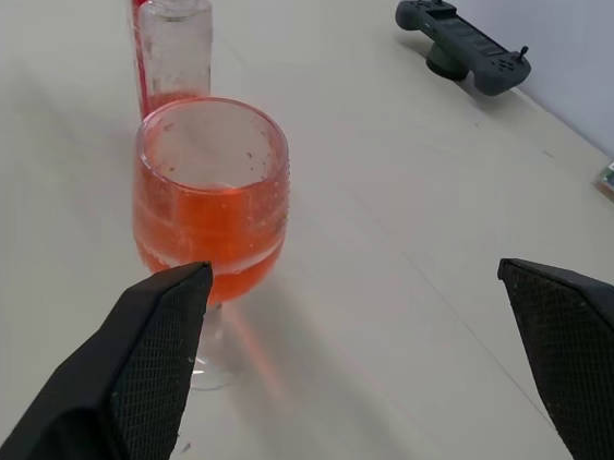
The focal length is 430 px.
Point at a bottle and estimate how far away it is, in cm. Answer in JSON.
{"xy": [172, 48], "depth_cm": 28.7}
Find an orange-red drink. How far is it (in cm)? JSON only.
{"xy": [207, 231], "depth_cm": 17.1}
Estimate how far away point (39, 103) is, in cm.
40.4
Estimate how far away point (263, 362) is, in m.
0.29
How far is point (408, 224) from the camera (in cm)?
40.4
